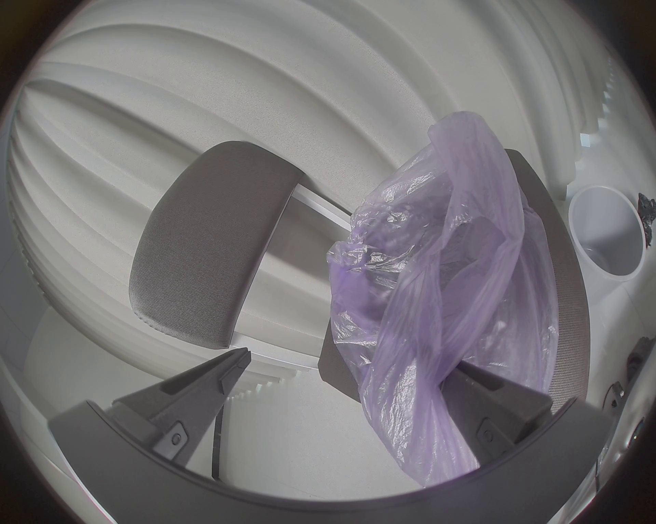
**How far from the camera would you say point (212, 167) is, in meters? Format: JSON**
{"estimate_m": 0.267}

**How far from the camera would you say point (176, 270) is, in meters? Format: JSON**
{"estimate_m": 0.211}

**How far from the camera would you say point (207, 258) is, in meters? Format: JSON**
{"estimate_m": 0.238}

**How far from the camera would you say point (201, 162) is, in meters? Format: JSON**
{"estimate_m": 0.260}

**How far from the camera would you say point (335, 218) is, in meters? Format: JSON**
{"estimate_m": 0.445}

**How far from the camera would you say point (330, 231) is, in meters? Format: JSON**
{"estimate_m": 0.477}

